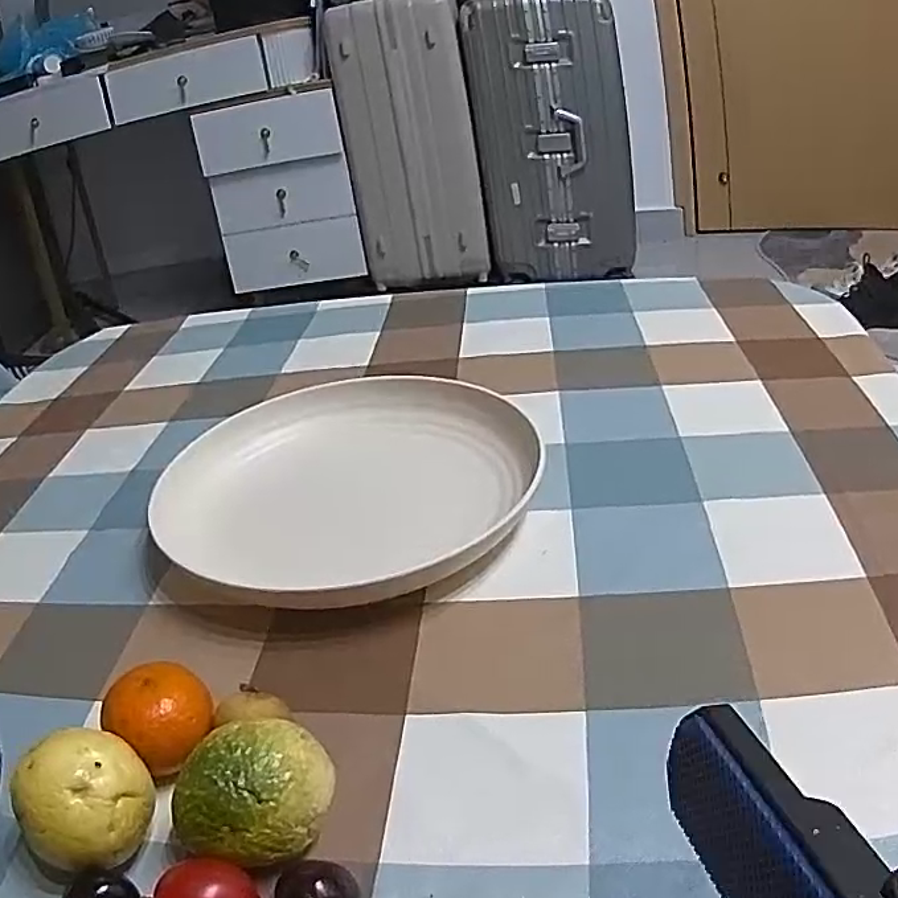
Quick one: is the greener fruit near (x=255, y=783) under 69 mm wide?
Yes.
